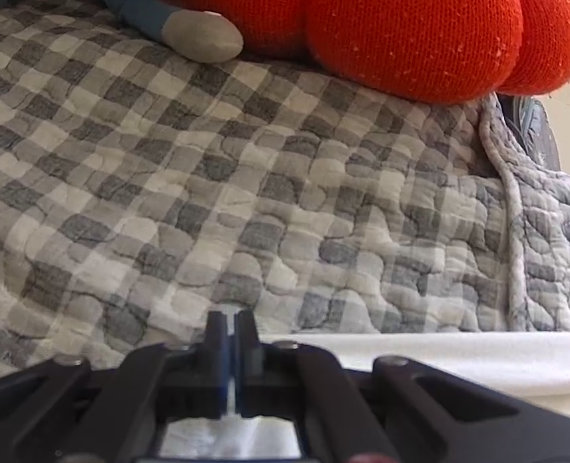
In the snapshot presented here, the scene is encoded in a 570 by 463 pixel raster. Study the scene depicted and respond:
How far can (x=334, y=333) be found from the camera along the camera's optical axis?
19.2 cm

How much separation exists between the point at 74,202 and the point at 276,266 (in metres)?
0.093

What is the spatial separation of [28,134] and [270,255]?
139 mm

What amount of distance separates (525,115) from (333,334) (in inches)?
24.45

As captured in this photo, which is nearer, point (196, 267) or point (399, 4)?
point (196, 267)

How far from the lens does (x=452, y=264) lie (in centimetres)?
22.6

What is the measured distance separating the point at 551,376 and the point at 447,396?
133 mm

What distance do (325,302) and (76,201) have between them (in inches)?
4.61

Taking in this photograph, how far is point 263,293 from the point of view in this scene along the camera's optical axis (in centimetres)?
19.9

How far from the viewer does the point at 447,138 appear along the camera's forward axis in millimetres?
299

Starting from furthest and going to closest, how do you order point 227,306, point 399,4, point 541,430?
point 399,4 → point 227,306 → point 541,430

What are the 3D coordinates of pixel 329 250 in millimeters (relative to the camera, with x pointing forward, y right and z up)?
(221, 20, -9)

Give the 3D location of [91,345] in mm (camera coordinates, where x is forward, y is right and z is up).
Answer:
(168, -69, -42)

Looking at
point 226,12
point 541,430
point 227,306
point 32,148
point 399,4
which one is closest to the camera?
point 541,430

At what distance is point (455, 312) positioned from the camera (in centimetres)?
20.7

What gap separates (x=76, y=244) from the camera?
0.192 m

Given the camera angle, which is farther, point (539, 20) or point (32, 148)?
point (539, 20)

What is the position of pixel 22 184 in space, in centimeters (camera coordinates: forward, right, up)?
(20.2, -11.8, 2.1)

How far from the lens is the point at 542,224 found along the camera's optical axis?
0.239 meters

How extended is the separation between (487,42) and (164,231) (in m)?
0.210

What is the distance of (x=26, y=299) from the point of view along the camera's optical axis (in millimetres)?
174

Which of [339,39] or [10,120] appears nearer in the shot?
[10,120]

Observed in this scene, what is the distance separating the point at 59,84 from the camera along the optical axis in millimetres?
250
